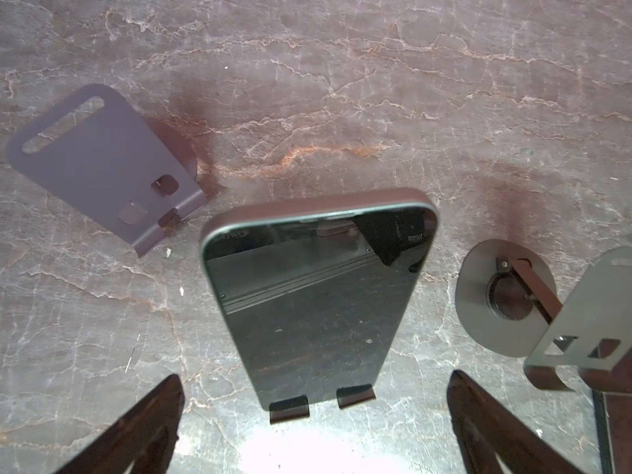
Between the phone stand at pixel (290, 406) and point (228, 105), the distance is 8.4 inches.
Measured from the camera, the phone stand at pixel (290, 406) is 6.6 inches away.
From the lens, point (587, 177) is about 9.2 inches away.
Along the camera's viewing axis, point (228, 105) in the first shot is 8.7 inches out.
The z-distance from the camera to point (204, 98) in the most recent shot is 8.6 inches.
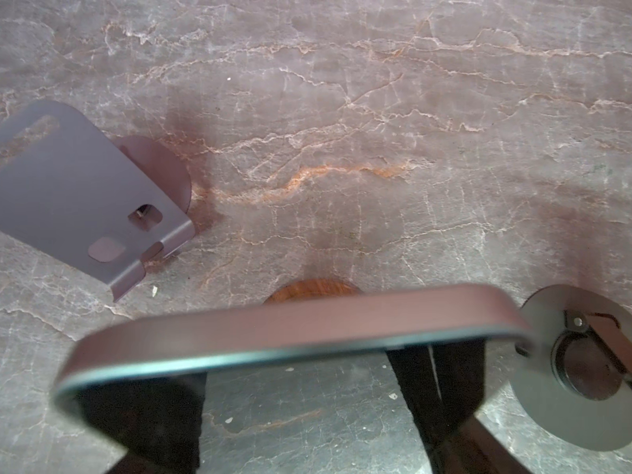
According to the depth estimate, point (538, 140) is 7.2 inches from the camera.
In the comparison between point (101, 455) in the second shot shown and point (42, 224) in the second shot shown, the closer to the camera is point (42, 224) in the second shot shown.
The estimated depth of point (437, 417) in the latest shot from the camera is 2.7 inches.
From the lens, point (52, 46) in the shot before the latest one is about 8.5 inches away.
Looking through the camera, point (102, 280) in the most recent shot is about 6.0 inches away.
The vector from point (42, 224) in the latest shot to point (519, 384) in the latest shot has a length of 10.4 inches.
